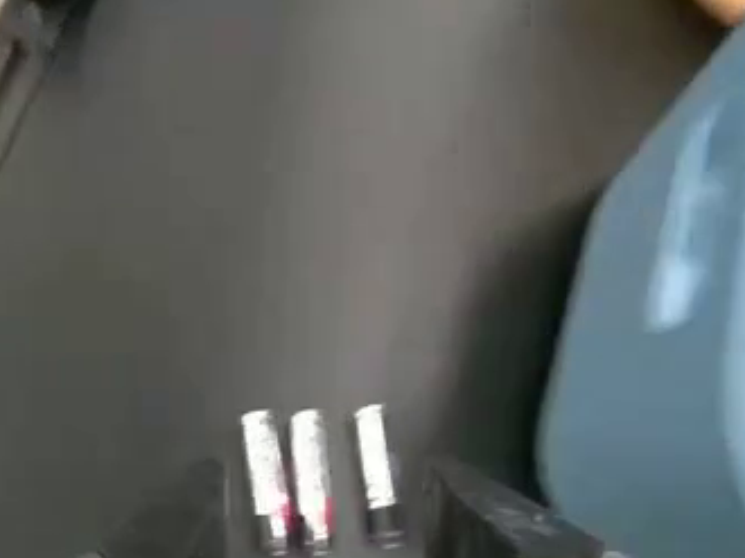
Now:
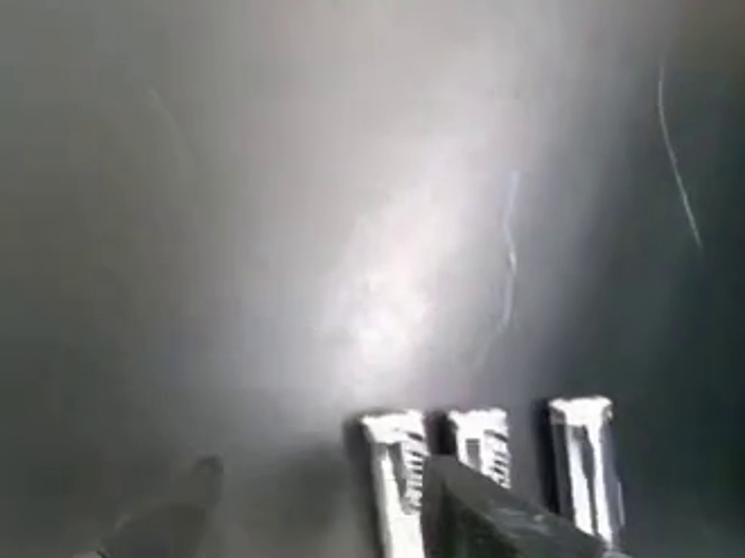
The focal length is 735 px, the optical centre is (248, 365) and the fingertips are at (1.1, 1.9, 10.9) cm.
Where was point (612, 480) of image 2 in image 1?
[388, 451]
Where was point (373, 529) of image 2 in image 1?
[245, 477]
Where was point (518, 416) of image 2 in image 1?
[333, 416]
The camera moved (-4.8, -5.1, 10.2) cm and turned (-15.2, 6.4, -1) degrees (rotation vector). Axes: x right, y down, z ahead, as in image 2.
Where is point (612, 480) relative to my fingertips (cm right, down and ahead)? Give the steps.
Same point in image 1: (388, 451)
Lens distortion: small
Corrected for the turn = (388, 451) rotated by (15.2, -6.4, 1) degrees = (304, 256)
Disparity in x = 304 - 612 = -308 px
Pixels from centre = 304 - 248 = 56 px
Depth = (focal length × move right - pixels from centre × move ahead) / disparity = (735 × (-4.8) - 56 × 10.2) / (-308) = (-3528 - 571.2) / (-308) = -4099.2 / (-308) = 13.3 cm
Right of the camera = (x - centre x) × depth / focal length = (612 - 248) × 13.3 / 735 = 6.6 cm
Down from the camera = (y - centre y) × depth / focal length = (480 - 365) × 13.3 / 735 = 2.1 cm
From the fingertips = (right, down, depth) - fingertips = (6.6, 2.1, 13.3) - (1.1, 1.9, 10.9) = (5.5, 0.2, 2.4) cm
Between the fingers? no
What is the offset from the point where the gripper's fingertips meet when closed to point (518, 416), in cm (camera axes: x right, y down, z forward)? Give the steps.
Same point in image 1: (333, 416)
Lens distortion: small
Corrected for the turn = (333, 416) rotated by (15.2, -6.4, 1) degrees = (252, 220)
Disparity in x = 252 - 518 = -266 px
Pixels from centre = 252 - 248 = 4 px
Depth = (focal length × move right - pixels from centre × move ahead) / disparity = (735 × (-4.8) - 4 × 10.2) / (-266) = (-3528 - 40.8) / (-266) = -3568.8 / (-266) = 13.4 cm
Right of the camera = (x - centre x) × depth / focal length = (518 - 248) × 13.4 / 735 = 4.9 cm
Down from the camera = (y - centre y) × depth / focal length = (416 - 365) × 13.4 / 735 = 0.9 cm
From the fingertips = (right, down, depth) - fingertips = (4.9, 0.9, 13.4) - (1.1, 1.9, 10.9) = (3.8, -1.0, 2.5) cm
Between the fingers? no
